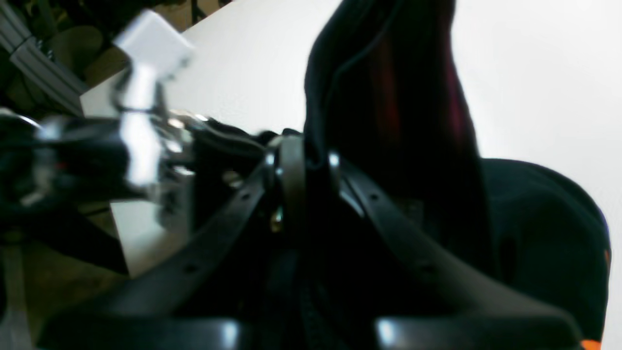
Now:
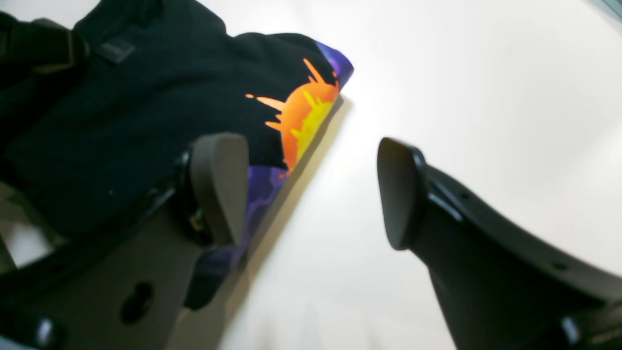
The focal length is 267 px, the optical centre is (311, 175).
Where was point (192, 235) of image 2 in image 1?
on the gripper
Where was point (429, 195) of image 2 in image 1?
on the gripper
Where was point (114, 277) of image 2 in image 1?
on the gripper
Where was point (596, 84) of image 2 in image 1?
out of view
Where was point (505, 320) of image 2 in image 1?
on the gripper
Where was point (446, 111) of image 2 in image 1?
out of view
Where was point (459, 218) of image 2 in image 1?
on the gripper
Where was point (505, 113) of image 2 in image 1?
out of view
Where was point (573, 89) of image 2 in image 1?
out of view
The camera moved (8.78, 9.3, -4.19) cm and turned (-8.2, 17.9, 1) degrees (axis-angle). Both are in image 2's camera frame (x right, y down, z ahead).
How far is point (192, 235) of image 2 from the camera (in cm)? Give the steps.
In image 1: it moves with the camera, so can't triangulate
Depth by eye ≈ 8.4 cm
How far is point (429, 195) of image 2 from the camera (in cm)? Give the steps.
In image 1: it moves with the camera, so can't triangulate
Depth by eye ≈ 7.7 cm
